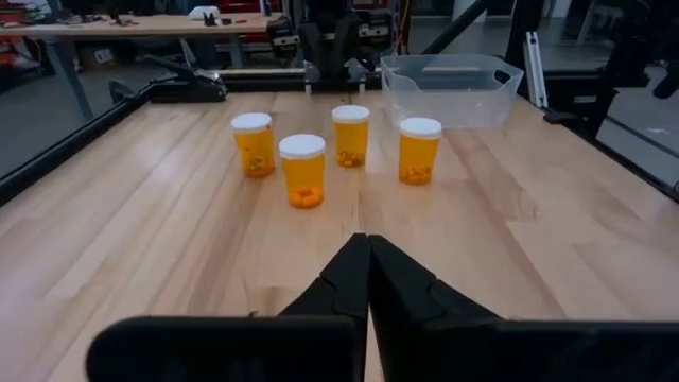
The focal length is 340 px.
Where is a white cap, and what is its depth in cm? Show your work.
Location: (302, 146)
Endpoints: (279, 146), (325, 146)
Size in the image = 325 - 279 = 46 px
Actual size: about 4.5 cm
Distance from the camera = focal length * actual size / size in the image = 340 * 4.5 / 46 = 33.3 cm
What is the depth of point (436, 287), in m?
0.070
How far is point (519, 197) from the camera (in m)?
0.385
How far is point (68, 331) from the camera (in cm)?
24.3
